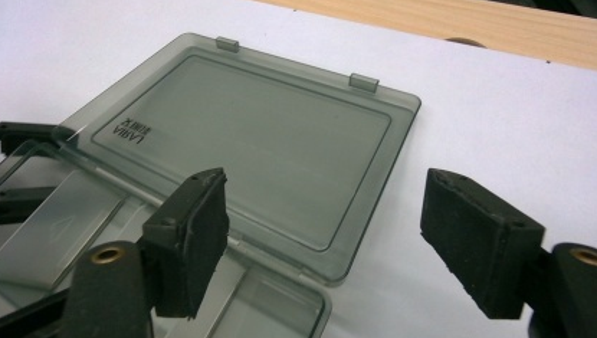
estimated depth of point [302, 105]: 22.4 centimeters
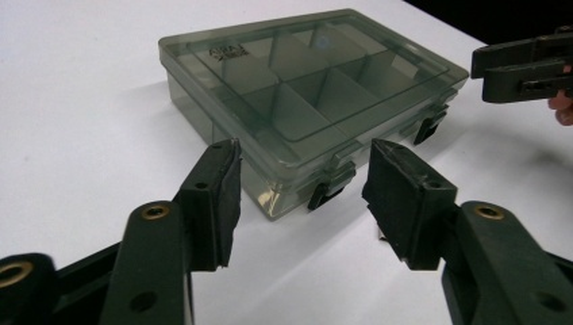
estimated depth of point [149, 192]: 16.8 centimeters
